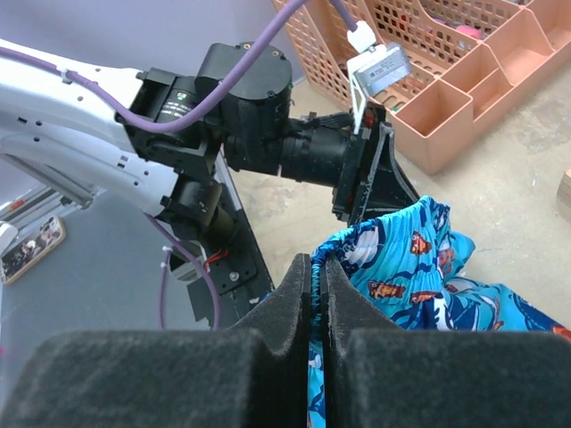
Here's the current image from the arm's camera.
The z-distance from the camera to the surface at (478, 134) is 536 mm.
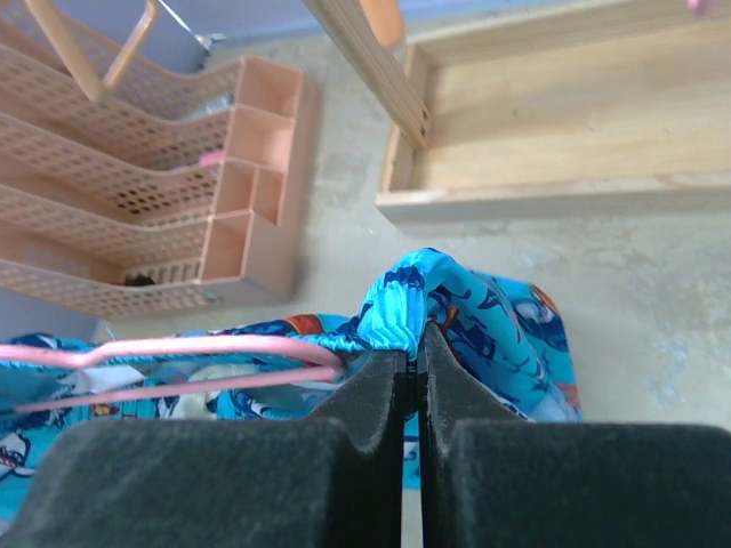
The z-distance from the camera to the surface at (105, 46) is 692 mm.
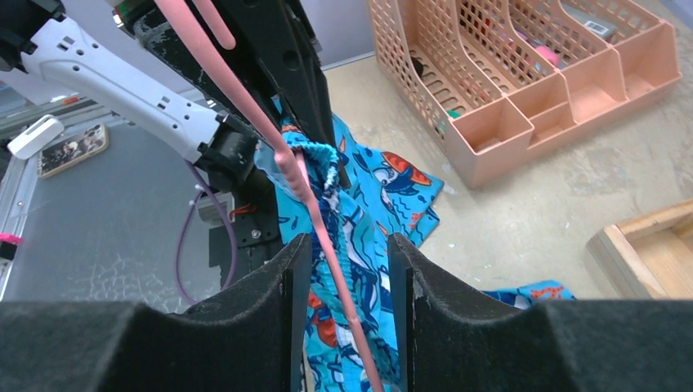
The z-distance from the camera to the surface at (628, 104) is 486 mm.
